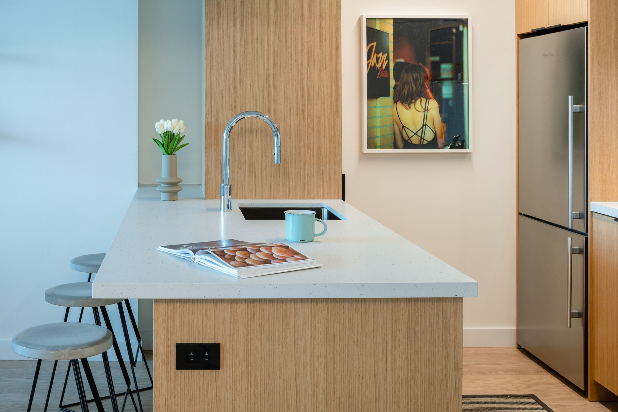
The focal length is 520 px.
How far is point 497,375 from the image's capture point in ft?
9.20

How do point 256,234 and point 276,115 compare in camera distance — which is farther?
point 276,115

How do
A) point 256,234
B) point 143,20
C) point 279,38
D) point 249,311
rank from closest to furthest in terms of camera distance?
point 249,311, point 256,234, point 279,38, point 143,20

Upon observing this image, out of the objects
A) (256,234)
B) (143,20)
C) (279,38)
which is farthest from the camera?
(143,20)

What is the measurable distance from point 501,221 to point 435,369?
2279 mm

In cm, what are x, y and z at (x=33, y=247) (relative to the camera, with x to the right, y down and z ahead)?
(-153, 23, 288)

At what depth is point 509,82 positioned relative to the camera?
3082 mm

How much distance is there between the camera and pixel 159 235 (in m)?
1.55

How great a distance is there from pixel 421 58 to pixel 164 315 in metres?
2.44

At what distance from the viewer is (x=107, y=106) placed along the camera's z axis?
2.88 meters

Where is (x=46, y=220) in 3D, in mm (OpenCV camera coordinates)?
(-1455, 81, 2883)

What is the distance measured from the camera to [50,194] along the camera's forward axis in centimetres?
287

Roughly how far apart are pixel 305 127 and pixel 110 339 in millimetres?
1348

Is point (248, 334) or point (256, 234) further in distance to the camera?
point (256, 234)

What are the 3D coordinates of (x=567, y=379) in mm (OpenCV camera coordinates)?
(1348, 907, 2713)

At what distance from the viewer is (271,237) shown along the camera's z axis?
157 centimetres

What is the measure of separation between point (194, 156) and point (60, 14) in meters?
1.02

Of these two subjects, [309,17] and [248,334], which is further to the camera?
[309,17]

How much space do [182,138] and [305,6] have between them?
0.85m

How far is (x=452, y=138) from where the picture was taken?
3062 mm

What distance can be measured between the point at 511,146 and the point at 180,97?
1973 millimetres

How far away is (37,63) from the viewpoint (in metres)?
2.79

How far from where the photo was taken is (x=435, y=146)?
10.1 feet
